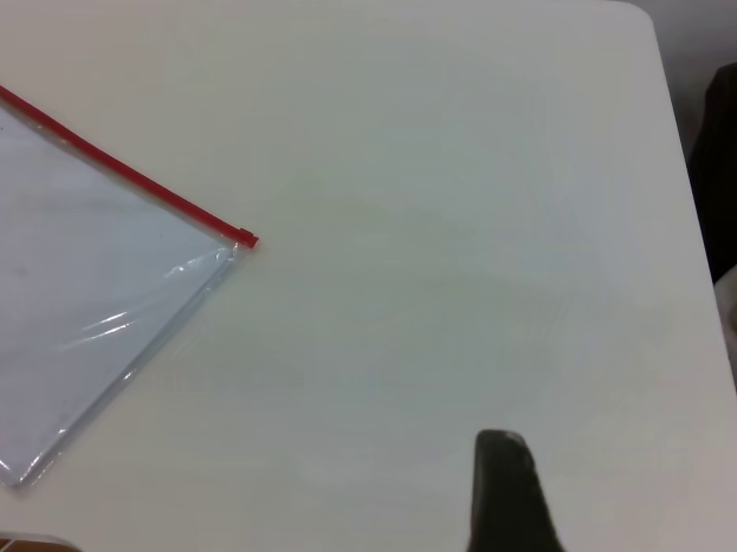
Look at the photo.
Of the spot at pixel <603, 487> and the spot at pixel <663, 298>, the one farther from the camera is the spot at pixel <663, 298>.
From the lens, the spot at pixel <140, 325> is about 20 inches away.
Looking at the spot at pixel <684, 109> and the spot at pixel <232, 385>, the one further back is the spot at pixel <684, 109>.
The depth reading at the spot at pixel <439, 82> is 26 inches.
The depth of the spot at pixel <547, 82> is 26 inches.
